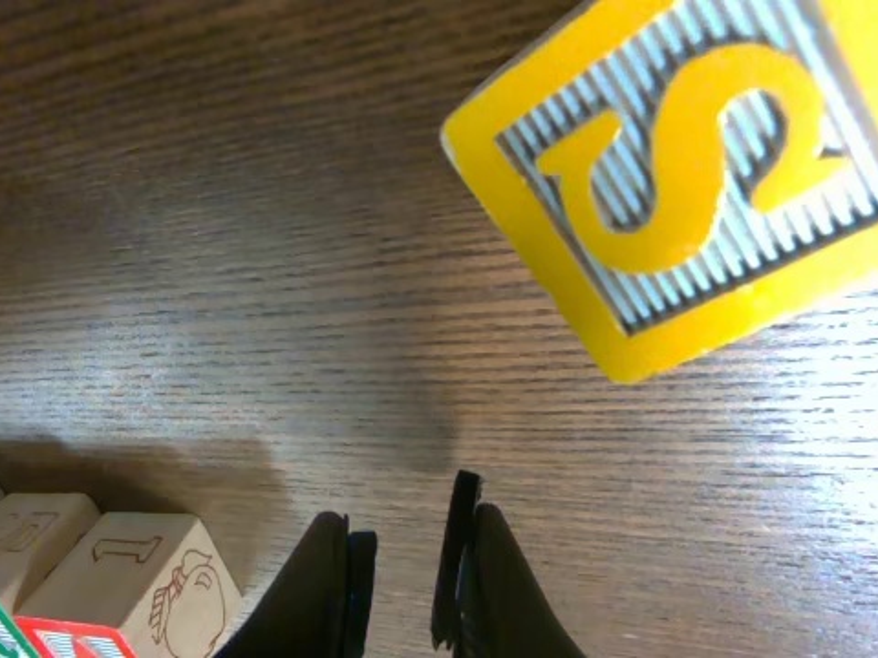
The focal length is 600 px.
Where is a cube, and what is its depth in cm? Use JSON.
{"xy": [139, 594], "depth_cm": 12.0}
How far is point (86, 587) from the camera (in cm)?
12.4
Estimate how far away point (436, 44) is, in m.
0.08
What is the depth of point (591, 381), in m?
0.09
